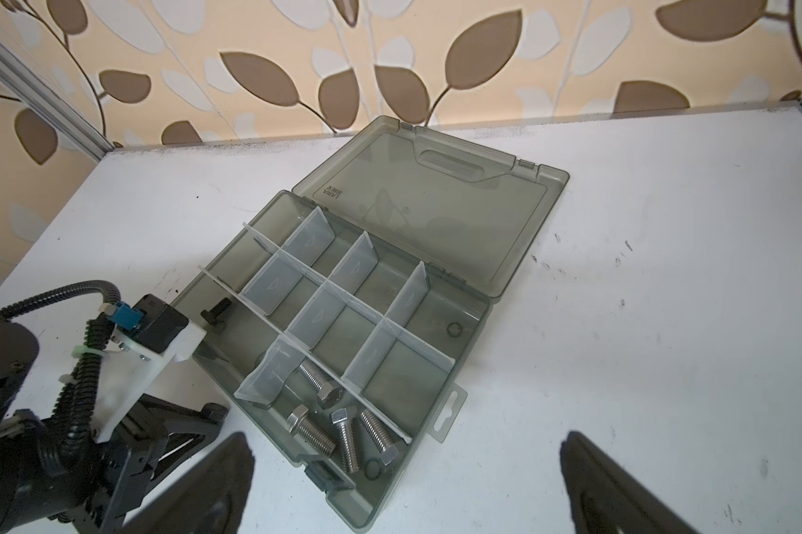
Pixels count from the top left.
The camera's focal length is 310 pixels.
State the position of the black screw relative to the fingertips of the gripper as x, y, z values in cm, with the camera axes being x forward, y right, z down. -> (27.5, -22.5, -0.3)
hey, could you tell me where the box lid is compared to the gripper's fingertips? i'd like x, y, z in cm, with the camera's axes being x forward, y right, z down. -> (30.0, 3.3, -11.2)
